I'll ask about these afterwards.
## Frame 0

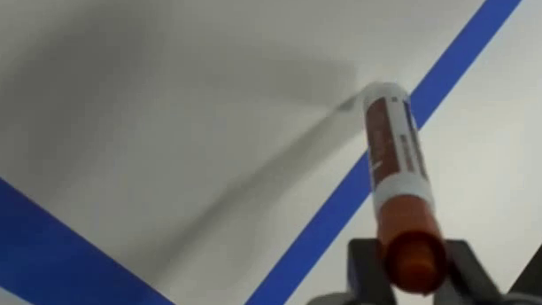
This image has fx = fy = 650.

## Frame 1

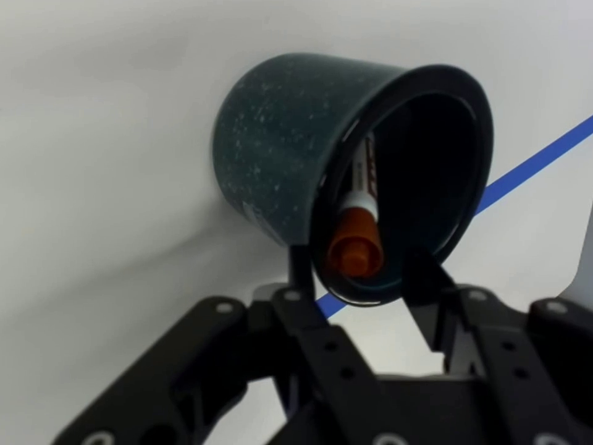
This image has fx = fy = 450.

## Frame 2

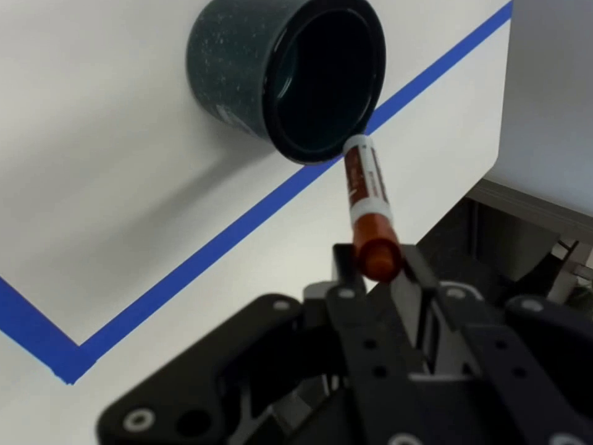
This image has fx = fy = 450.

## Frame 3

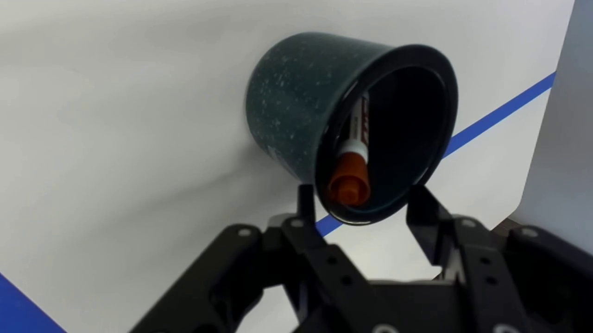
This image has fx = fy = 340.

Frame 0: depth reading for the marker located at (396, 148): 7.9 inches
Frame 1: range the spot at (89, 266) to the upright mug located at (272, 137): 4.2 inches
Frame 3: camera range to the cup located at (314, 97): 6.3 inches
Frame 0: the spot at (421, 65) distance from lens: 10.8 inches
